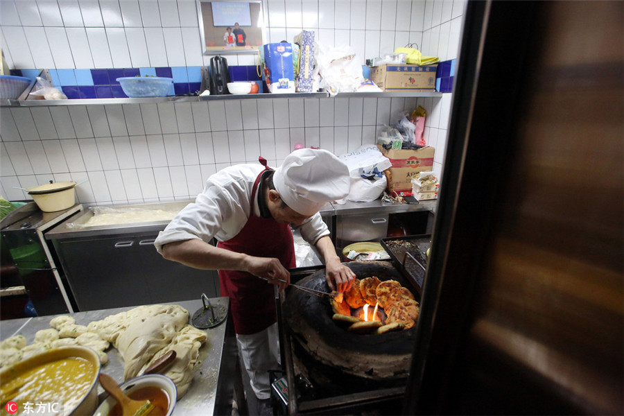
The blue packaged box near [305, 61] vs the metal tongs, which is nearer the lens?

the metal tongs

Depth comparison between the white chef hat and the dough on counter near [142, 333]: which is farther?

the white chef hat

Longest visible extent of the cardboard box near [404, 77]?

0.45 m

What's the white chef hat's width?

0.28 m

